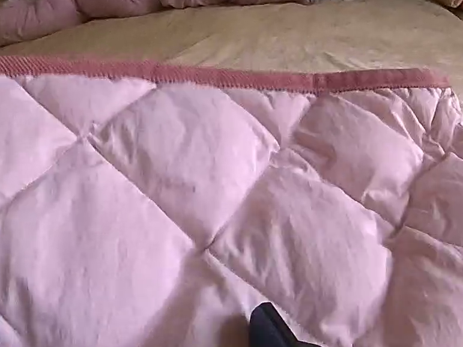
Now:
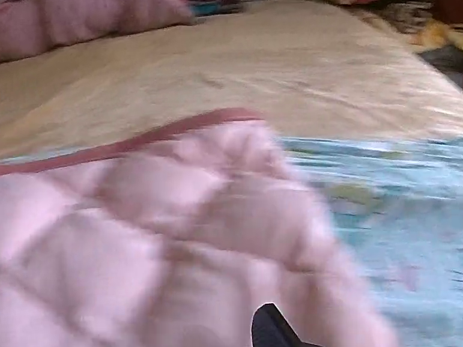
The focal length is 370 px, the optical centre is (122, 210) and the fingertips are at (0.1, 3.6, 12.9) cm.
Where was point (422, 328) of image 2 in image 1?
out of view
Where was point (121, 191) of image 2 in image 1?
[334, 146]
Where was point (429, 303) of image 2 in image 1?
out of view
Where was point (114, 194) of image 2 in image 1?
[325, 148]
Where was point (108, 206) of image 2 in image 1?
[316, 162]
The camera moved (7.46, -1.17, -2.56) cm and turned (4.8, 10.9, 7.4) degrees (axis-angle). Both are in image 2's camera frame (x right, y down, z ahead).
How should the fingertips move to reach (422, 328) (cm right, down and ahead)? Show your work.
In image 1: out of view, so can't triangulate
Depth ≈ 18.6 cm
Right of the camera ≈ 21.1 cm
Down from the camera ≈ 8.3 cm
Offset = (right, down, depth) − fingertips = (21.1, 8.3, 18.6) − (0.1, 3.6, 12.9) = (21.0, 4.7, 5.7) cm
Would closing now pinch that exact spot? no
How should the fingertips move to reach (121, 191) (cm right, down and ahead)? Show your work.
In image 1: (334, 146)
Lens distortion: too large to triangulate
Depth ≈ 21.5 cm
Right of the camera = (x − centre x) × depth ÷ focal length = (121 − 122) × 21.5 ÷ 370 = -0.1 cm
Down from the camera = (y − centre y) × depth ÷ focal length = (191 − 210) × 21.5 ÷ 370 = -1.1 cm
Offset = (right, down, depth) − fingertips = (-0.1, -1.1, 21.5) − (0.1, 3.6, 12.9) = (-0.2, -4.7, 8.6) cm
Would closing now pinch that exact spot? no
